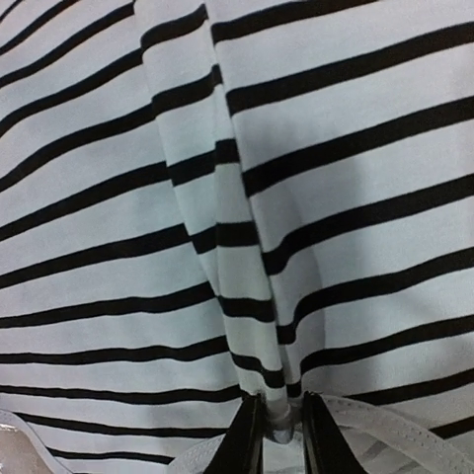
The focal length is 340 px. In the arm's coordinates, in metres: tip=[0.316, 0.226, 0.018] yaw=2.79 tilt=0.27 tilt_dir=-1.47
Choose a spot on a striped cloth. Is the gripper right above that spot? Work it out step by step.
Striped cloth: at (275, 197)
Going straight down, the gripper lands at: (282, 409)
Offset right in the image ≈ -0.001 m
Offset up in the image ≈ 0.063 m
Image right, in the arm's axes = (cos(yaw), sin(yaw)) = (cos(2.79), sin(2.79)) = (-0.939, 0.344)
Image up, in the arm's axes = (-sin(yaw), cos(yaw)) = (-0.344, -0.939)
Move = offset right × image right + offset up × image up = -0.001 × (-0.939, 0.344) + 0.063 × (-0.344, -0.939) = (-0.021, -0.060) m
Goal = tip + move = (0.316, 0.226) + (-0.021, -0.060) = (0.295, 0.166) m
Length of the move = √((-0.021)² + (-0.060)²) = 0.064 m
Lined up (within 0.02 m)? 0.064 ≥ 0.02, so no
